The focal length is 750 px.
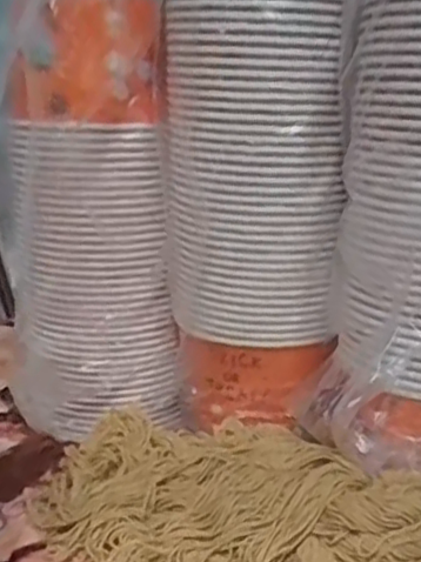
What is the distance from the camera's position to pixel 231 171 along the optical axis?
0.61m

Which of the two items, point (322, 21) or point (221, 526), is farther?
point (322, 21)

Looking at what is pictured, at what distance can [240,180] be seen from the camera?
2.017 feet

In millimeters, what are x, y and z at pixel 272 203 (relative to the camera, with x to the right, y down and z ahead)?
(50, -61, 613)

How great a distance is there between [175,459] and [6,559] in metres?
0.15

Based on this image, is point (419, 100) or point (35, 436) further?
point (35, 436)

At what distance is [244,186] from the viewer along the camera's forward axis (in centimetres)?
61.6

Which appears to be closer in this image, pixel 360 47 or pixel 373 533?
pixel 373 533

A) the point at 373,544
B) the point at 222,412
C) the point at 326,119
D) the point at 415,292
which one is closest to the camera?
the point at 373,544

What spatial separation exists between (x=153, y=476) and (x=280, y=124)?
0.28 meters

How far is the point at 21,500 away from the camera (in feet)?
2.06

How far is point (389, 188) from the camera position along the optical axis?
20.35 inches

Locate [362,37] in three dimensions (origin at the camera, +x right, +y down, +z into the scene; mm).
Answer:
(104, -163, 521)

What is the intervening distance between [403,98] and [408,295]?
0.13 metres

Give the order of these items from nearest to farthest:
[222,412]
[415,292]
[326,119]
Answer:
[415,292] < [326,119] < [222,412]

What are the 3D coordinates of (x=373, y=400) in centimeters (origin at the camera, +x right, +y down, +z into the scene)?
(11.8, 8.6, 53.0)

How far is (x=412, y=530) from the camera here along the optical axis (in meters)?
0.46

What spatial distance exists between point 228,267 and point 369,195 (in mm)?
155

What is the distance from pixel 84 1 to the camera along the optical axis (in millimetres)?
603

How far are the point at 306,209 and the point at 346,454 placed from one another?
0.658 feet

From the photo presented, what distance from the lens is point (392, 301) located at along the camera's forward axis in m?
0.52

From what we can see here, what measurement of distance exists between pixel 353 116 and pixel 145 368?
12.40 inches

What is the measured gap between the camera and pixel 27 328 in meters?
0.74
